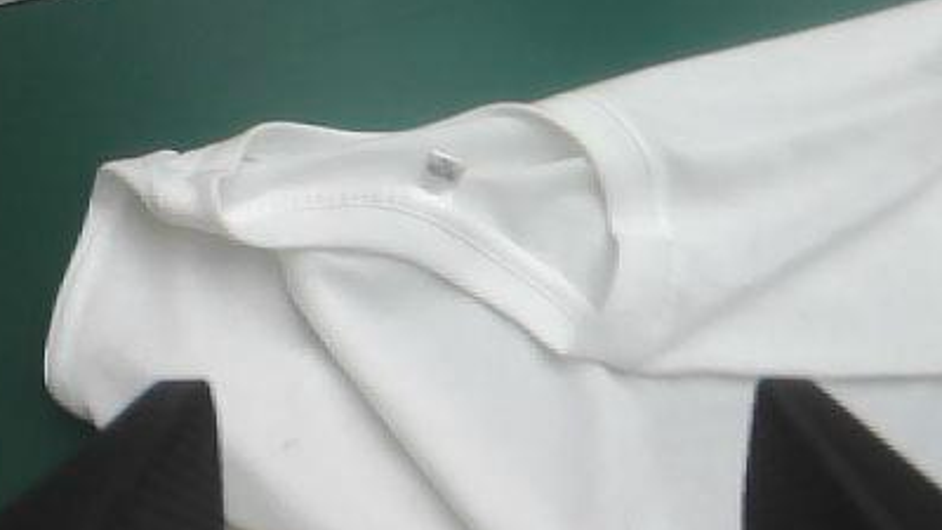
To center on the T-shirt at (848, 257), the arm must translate right.
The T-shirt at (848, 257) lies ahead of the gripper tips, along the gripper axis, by 0.304 m.
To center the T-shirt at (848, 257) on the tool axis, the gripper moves 0.142 m right and 0.125 m down.
